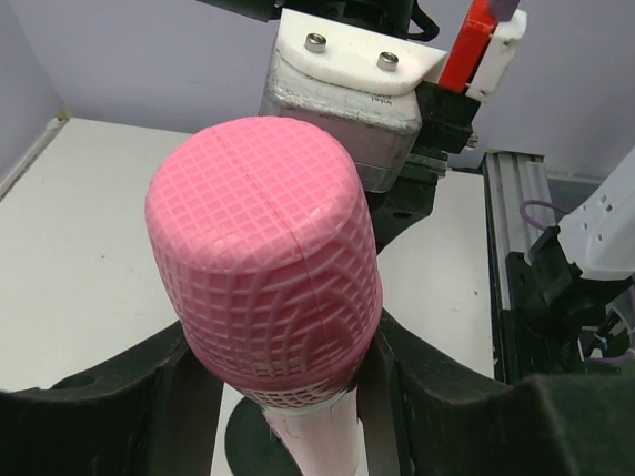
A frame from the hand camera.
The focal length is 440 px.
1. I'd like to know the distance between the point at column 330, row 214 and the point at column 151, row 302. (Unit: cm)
51.8 cm
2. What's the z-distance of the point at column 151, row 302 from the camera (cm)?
53.5 cm
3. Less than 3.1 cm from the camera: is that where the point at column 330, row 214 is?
No
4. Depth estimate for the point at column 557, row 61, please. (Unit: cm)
58.7 cm
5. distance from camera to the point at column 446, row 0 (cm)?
54.8 cm
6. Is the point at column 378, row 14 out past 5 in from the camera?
Yes
